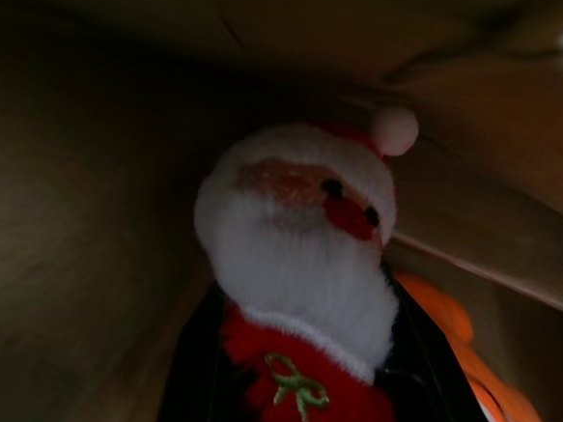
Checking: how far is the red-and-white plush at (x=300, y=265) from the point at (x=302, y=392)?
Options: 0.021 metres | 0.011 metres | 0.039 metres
0.021 metres
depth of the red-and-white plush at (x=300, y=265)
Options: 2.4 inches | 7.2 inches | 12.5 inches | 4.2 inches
2.4 inches
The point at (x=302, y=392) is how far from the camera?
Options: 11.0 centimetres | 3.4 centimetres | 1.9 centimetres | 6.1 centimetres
6.1 centimetres
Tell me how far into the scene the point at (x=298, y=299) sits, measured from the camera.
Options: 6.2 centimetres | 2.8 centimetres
6.2 centimetres
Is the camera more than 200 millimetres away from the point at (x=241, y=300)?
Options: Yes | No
No
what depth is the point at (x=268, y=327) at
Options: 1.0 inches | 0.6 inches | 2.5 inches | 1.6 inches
2.5 inches
